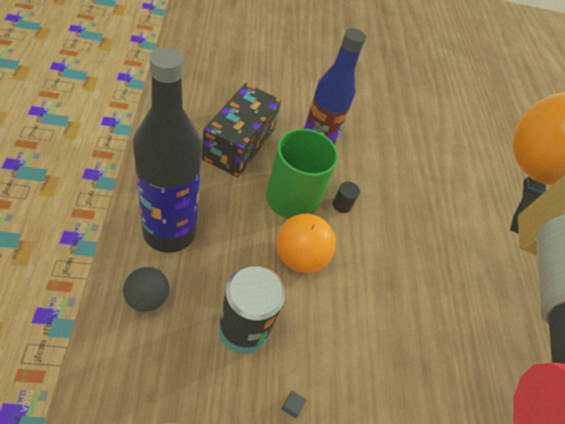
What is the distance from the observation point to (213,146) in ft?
2.38

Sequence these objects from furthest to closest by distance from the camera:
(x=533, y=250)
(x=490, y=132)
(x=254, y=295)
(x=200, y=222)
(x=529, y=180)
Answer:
(x=490, y=132), (x=200, y=222), (x=254, y=295), (x=529, y=180), (x=533, y=250)

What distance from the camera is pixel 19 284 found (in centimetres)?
146.7

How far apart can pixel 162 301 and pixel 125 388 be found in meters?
0.11

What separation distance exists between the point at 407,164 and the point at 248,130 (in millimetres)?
308

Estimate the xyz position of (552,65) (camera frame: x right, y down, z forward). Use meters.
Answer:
(0.653, -0.354, 1.131)

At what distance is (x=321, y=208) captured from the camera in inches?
29.60

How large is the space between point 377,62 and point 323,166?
408 millimetres

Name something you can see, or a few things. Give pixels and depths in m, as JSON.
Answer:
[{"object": "ball", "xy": [146, 289], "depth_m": 0.563}, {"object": "box", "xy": [240, 129], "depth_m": 0.718}]

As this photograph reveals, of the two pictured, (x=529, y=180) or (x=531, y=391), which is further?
(x=529, y=180)

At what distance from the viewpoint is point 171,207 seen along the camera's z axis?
22.31 inches

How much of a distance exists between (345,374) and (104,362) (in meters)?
0.30

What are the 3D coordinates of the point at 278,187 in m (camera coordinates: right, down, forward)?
(-0.006, -0.036, 0.686)

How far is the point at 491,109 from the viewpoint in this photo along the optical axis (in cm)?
98.6

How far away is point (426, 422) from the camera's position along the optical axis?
0.59 meters

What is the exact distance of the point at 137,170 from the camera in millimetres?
536

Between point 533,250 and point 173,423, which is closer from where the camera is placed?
point 533,250

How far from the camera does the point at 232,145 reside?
2.304 ft
